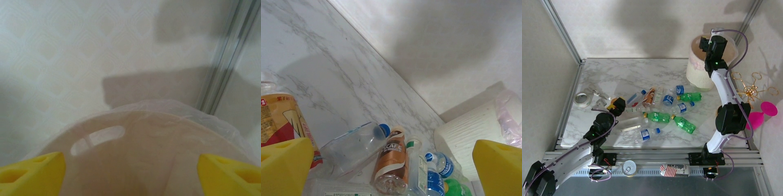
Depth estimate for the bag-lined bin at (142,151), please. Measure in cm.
28.4 cm.
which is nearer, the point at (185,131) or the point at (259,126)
The point at (185,131).
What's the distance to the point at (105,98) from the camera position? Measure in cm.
33.7 cm.
